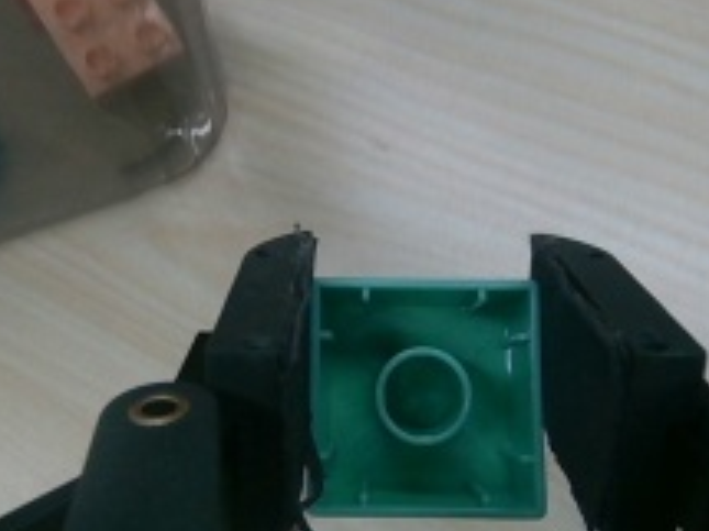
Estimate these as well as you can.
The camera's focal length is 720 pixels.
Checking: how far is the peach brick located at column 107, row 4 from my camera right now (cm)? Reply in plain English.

The peach brick located at column 107, row 4 appears at a camera distance of 21.0 cm.

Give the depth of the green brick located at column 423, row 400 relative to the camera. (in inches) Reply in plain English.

The green brick located at column 423, row 400 lies at roughly 3.7 in from the camera.

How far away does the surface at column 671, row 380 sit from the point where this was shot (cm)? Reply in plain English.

From the viewpoint of this photo, the surface at column 671, row 380 is 7.1 cm away.

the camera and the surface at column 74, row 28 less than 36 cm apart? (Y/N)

Y.

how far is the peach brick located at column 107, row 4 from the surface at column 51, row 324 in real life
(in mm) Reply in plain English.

As the crow flies, the surface at column 51, row 324 to the peach brick located at column 107, row 4 is 96 mm.

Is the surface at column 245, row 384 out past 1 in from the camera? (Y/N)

Y.

